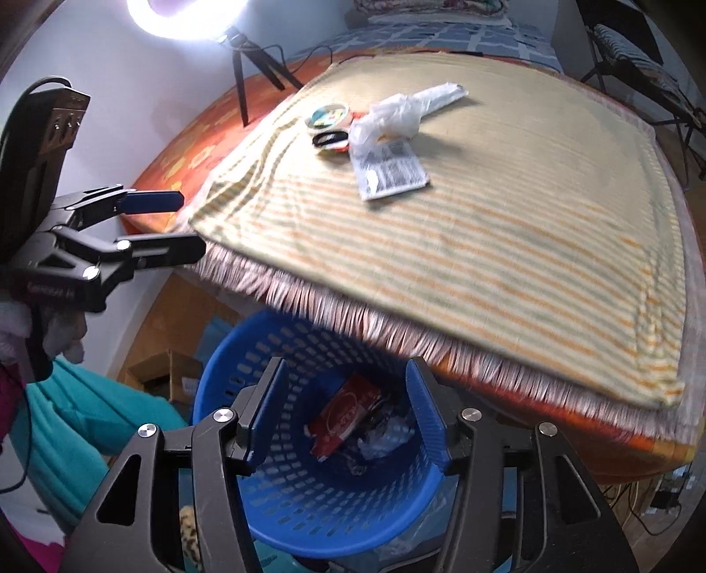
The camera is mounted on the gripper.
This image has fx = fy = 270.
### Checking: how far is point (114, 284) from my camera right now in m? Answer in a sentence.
Looking through the camera, point (114, 284) is about 0.087 m away.

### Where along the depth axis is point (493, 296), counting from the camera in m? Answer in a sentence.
From where the picture was taken, point (493, 296) is about 0.153 m away.

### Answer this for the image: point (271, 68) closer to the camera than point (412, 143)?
No

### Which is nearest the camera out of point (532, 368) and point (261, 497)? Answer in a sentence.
The nearer to the camera, of point (532, 368) and point (261, 497), is point (532, 368).

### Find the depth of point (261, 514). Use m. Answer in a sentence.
From the lens, point (261, 514) is about 0.195 m away.

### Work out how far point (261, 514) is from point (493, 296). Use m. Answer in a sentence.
A string stretched from point (261, 514) to point (493, 296) would measure 0.287 m.

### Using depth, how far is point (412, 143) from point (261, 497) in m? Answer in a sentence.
The straight-line distance between point (412, 143) and point (261, 497) is 0.400 m.

